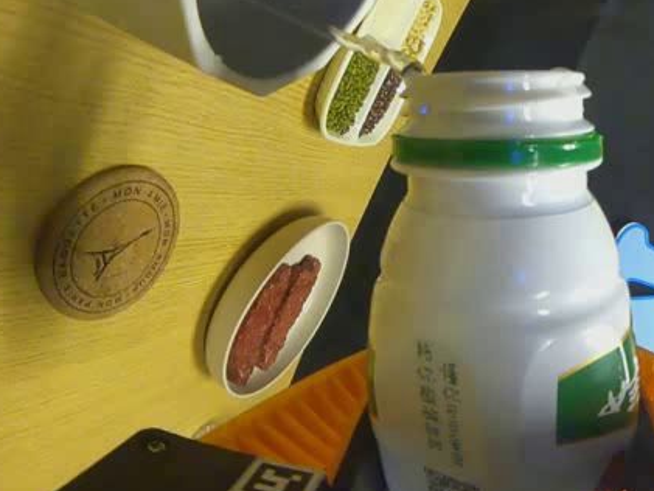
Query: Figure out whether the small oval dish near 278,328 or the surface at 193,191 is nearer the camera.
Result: surface at 193,191
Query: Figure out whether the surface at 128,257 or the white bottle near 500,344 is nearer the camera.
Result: white bottle near 500,344
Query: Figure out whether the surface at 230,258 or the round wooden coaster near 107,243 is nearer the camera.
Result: round wooden coaster near 107,243
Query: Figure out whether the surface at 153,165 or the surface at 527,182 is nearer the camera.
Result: surface at 527,182
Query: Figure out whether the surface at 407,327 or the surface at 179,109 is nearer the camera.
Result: surface at 407,327
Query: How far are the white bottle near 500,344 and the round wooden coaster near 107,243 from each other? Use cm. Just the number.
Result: 22.1
